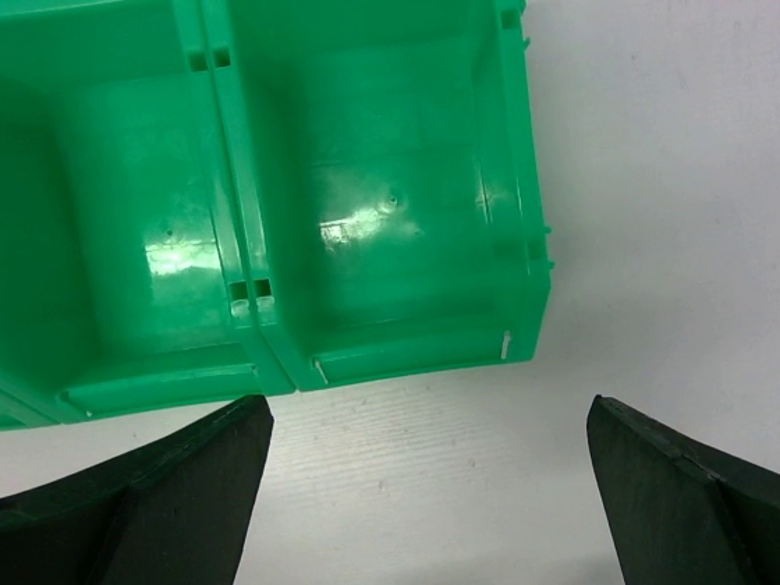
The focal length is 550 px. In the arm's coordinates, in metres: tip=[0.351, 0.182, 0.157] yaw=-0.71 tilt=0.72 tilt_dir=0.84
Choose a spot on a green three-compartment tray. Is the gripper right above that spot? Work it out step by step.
Green three-compartment tray: pixel (250, 195)
Where the gripper would land: (425, 343)
Error right in the picture ≈ -0.070 m
Error up in the picture ≈ 0.066 m
Picture right, in the arm's axes = (cos(yaw), sin(yaw)) = (cos(-0.71), sin(-0.71)) = (0.758, -0.652)
Picture up, in the arm's axes = (-sin(yaw), cos(yaw)) = (0.652, 0.758)
Move = error right × picture right + error up × picture up = -0.070 × (0.758, -0.652) + 0.066 × (0.652, 0.758) = (-0.010, 0.096) m
New position = tip + move = (0.351, 0.182) + (-0.010, 0.096) = (0.341, 0.278) m
Distance to move = √((-0.010)² + 0.096²) = 0.097 m
Lined up (within 0.02 m)? 0.097 ≥ 0.02, so no
